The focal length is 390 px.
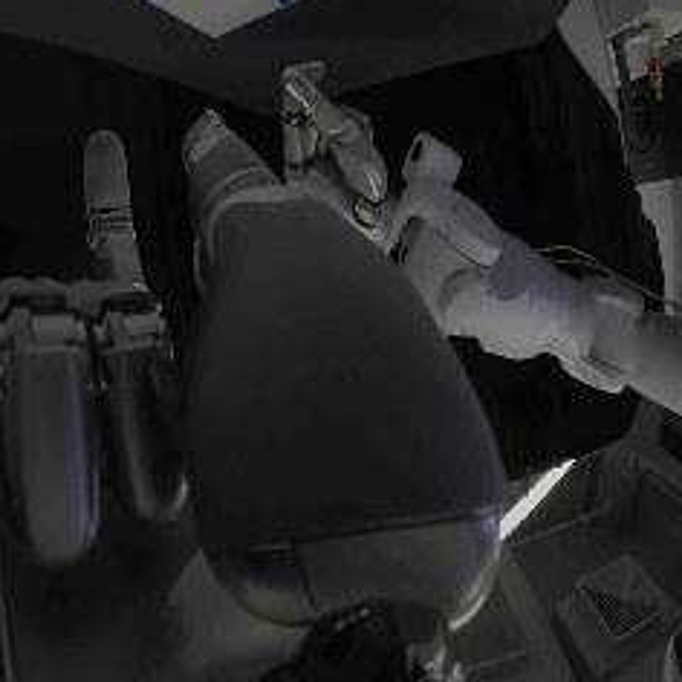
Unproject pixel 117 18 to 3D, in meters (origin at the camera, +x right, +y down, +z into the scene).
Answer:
(-0.197, -0.244, 0.268)

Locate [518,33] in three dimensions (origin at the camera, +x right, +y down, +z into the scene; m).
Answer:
(0.329, -0.375, 0.560)

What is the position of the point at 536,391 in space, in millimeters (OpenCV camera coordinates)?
(707, 163, 1389)

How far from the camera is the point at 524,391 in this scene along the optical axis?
1371mm

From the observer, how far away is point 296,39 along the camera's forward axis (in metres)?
0.442

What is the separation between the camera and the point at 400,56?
1.946 ft

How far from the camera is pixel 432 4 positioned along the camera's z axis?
0.419m

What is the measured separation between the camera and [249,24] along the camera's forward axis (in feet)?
1.211

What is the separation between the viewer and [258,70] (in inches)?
20.55

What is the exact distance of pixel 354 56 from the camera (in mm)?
547

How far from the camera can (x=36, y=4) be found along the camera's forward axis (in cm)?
19.4

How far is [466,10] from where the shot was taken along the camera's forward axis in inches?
17.77
